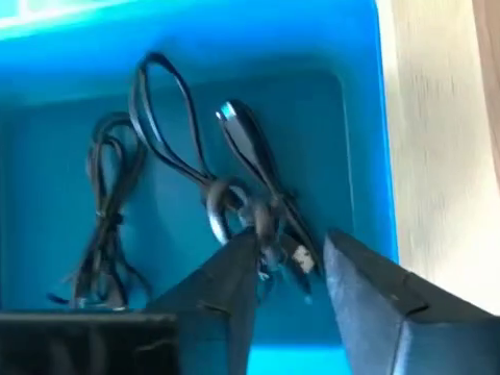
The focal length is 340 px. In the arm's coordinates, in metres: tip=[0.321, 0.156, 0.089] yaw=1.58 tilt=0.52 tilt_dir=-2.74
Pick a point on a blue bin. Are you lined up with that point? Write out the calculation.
Blue bin: at (31, 69)
Spot straight below the gripper: (315, 243)
Gap right in the picture ≈ -0.149 m
Gap up in the picture ≈ 0.096 m
Picture right, in the arm's axes = (cos(yaw), sin(yaw)) = (cos(1.58), sin(1.58)) = (-0.009, 1.000)
Picture up, in the arm's axes = (-sin(yaw), cos(yaw)) = (-1.000, -0.009)
Move = gap right × picture right + gap up × picture up = -0.149 × (-0.009, 1.000) + 0.096 × (-1.000, -0.009) = (-0.095, -0.150) m
Goal = tip + move = (0.321, 0.156) + (-0.095, -0.150) = (0.226, 0.006) m
Length of the move = √((-0.095)² + (-0.150)²) = 0.178 m
Lined up (within 0.02 m)? 0.178 ≥ 0.02, so no
